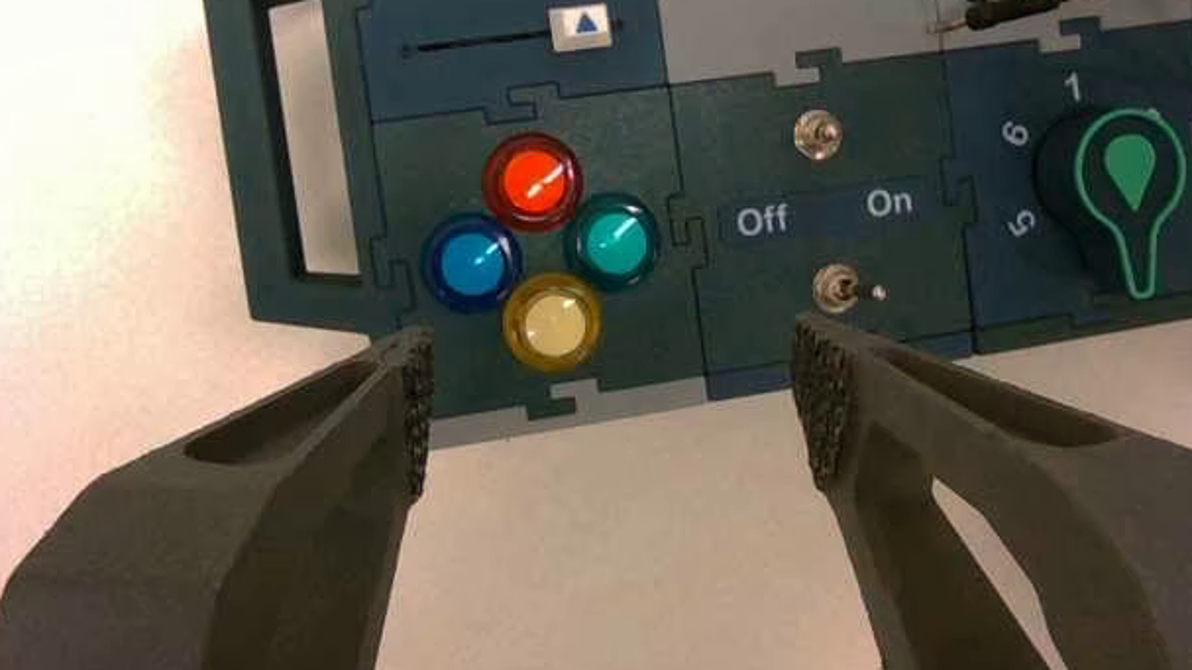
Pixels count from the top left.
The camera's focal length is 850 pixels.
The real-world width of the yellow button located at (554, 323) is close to 3.1 cm.
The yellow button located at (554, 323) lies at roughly 26.7 cm from the camera.
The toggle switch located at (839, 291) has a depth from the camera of 29.4 cm.
